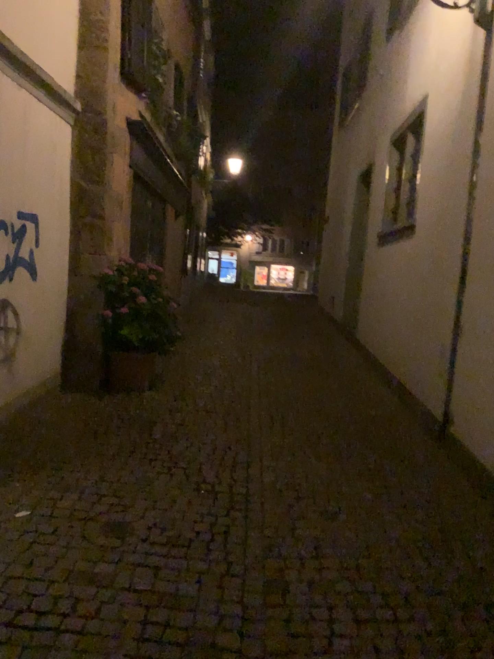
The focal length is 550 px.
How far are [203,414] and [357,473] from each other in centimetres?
162

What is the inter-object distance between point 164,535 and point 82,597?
63 cm

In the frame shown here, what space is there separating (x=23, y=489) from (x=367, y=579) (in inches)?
80.5

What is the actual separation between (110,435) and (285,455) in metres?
1.37

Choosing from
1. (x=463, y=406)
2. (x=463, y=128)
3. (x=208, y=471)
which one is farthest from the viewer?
(x=463, y=128)

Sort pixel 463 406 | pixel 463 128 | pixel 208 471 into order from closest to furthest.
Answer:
1. pixel 208 471
2. pixel 463 406
3. pixel 463 128

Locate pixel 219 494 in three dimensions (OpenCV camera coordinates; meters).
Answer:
(-0.18, 1.10, 3.51)

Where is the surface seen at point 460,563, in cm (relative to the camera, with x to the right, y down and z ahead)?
(111, 124, 282)

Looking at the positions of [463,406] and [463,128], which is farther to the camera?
[463,128]

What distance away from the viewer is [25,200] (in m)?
4.20

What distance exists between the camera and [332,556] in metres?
2.85

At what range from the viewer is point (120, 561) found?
2666 millimetres

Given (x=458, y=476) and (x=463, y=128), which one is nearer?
(x=458, y=476)

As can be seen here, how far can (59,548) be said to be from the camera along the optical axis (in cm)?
272

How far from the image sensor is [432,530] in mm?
3135

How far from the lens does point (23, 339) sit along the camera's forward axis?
4398mm

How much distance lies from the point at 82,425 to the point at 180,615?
233cm

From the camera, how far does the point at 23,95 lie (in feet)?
12.9

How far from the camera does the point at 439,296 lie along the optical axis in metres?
4.70

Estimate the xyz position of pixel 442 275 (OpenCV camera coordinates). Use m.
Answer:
(1.69, -0.40, 4.69)

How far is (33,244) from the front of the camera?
437cm

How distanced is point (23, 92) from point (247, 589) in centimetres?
358
